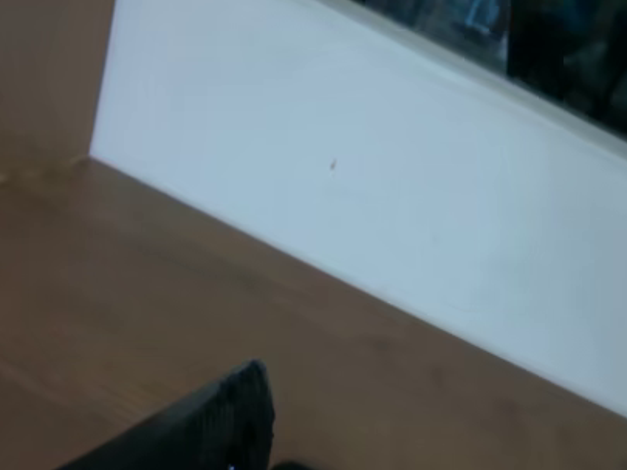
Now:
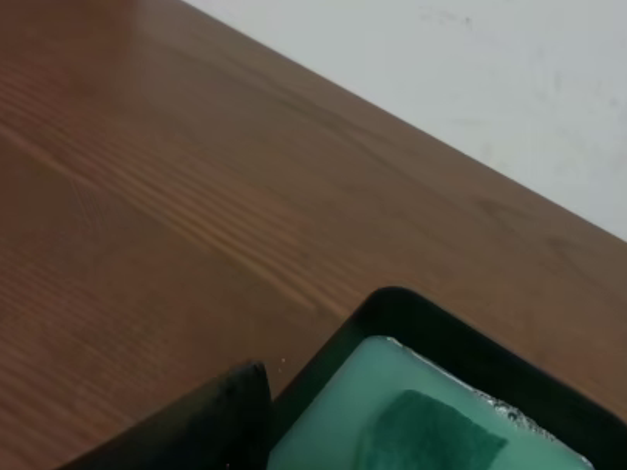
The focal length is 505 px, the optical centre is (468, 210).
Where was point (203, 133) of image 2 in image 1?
[147, 323]
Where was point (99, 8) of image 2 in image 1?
[56, 203]
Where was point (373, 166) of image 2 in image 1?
[285, 324]
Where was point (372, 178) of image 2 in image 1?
[284, 337]
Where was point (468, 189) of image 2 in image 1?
[364, 330]
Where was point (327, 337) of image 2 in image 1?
out of view
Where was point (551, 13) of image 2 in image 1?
[424, 191]
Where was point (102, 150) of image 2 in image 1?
[69, 360]
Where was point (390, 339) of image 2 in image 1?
out of view
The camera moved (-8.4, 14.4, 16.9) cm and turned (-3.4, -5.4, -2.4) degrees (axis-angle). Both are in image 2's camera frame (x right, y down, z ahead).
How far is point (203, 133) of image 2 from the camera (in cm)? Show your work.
Match in image 1: (147, 323)
Lens distortion: small
With the camera's turn undone = (147, 323) rotated by (3.4, 5.4, 2.4) degrees = (210, 275)
Parallax in y = 275 - 133 = 142 px
Pixels from centre = 275 - 210 = 65 px
Depth = (focal length * move down - pixels from centre * move ahead) / parallax = (505 * 14.4 - 65 * 16.9) / 142 = (7272 - 1098.5) / 142 = 6173.5 / 142 = 43.5 cm
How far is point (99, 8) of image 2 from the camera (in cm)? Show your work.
Match in image 1: (56, 203)
Lens distortion: too large to triangulate
Estimated depth: about 52.5 cm
